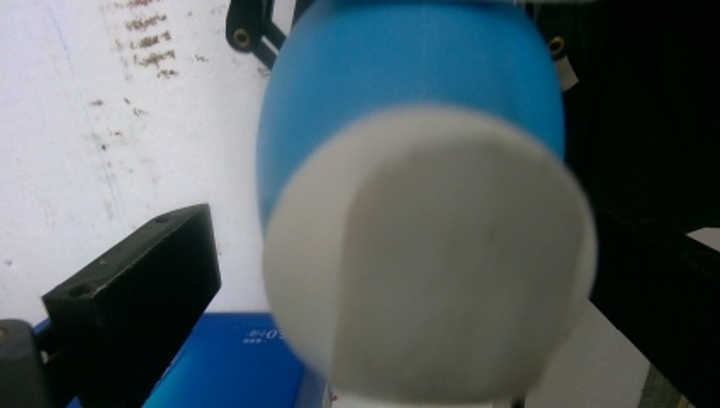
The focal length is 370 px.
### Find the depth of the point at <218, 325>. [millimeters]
294 mm

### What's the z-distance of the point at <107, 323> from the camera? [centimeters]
6.2 cm

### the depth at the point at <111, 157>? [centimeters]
27.4 cm

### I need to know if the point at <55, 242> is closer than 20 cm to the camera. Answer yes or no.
no

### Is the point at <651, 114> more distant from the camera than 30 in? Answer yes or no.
no

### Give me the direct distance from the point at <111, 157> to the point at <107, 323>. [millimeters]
262 mm

